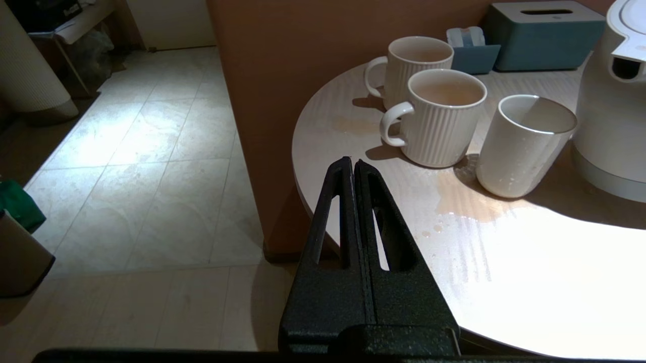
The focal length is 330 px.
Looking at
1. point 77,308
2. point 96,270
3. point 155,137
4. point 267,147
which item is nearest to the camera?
point 267,147

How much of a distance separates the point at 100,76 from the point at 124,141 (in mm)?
724

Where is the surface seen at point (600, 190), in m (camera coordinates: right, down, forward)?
(0.345, 0.006, 0.398)

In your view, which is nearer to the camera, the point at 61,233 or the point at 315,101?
the point at 315,101

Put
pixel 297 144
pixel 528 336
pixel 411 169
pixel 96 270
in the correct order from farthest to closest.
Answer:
pixel 96 270 > pixel 297 144 > pixel 411 169 > pixel 528 336

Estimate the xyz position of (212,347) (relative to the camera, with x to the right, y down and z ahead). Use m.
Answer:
(-0.343, 0.505, 1.021)

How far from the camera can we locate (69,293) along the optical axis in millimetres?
1163

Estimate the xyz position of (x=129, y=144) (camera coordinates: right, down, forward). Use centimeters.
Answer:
(-100.1, -21.8, 170.0)

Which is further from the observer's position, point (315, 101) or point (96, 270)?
point (96, 270)

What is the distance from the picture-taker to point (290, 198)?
1.02 m

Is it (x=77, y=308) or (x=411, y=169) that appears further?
(x=77, y=308)

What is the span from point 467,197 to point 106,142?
1.87 metres

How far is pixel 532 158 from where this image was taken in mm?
345

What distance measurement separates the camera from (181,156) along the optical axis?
1634 mm

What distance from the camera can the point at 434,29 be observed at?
67.1 centimetres

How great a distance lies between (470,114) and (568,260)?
184mm

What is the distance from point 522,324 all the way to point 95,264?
141.3cm

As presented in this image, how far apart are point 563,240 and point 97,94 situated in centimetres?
247.3

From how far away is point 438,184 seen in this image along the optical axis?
41.7 cm

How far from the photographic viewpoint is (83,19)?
1883mm

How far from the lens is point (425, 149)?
1.377 feet

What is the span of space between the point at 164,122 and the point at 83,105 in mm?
577

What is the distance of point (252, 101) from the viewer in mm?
765
